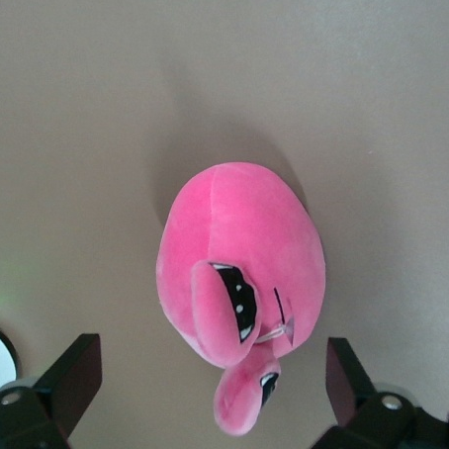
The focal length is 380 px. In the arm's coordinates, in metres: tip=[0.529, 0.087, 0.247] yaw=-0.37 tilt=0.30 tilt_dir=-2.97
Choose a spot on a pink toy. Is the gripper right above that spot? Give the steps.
Pink toy: pixel (240, 266)
Spot straight below the gripper: (264, 266)
Error right in the image ≈ -0.015 m
Error up in the image ≈ 0.003 m
Image right, in the arm's axes = (cos(yaw), sin(yaw)) = (cos(-0.37), sin(-0.37)) = (0.932, -0.362)
Image up, in the arm's axes = (-sin(yaw), cos(yaw)) = (0.362, 0.932)
Move = error right × image right + error up × image up = -0.015 × (0.932, -0.362) + 0.003 × (0.362, 0.932) = (-0.013, 0.008) m
Goal = tip + move = (0.529, 0.087) + (-0.013, 0.008) = (0.516, 0.095) m
Distance to move = √((-0.013)² + 0.008²) = 0.015 m
Lined up (within 0.02 m)? 0.015 < 0.02, so yes
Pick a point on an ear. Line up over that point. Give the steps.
Ear: pixel (247, 384)
Spot straight below the gripper: (264, 266)
Error right in the image ≈ -0.003 m
Error up in the image ≈ -0.064 m
Image right, in the arm's axes = (cos(yaw), sin(yaw)) = (cos(-0.37), sin(-0.37)) = (0.932, -0.362)
Image up, in the arm's axes = (-sin(yaw), cos(yaw)) = (0.362, 0.932)
Move = error right × image right + error up × image up = -0.003 × (0.932, -0.362) + (-0.064) × (0.362, 0.932) = (-0.026, -0.059) m
Goal = tip + move = (0.529, 0.087) + (-0.026, -0.059) = (0.503, 0.028) m
Distance to move = √((-0.026)² + (-0.059)²) = 0.064 m
Lined up already (within 0.02 m)? 0.064 ≥ 0.02, so no
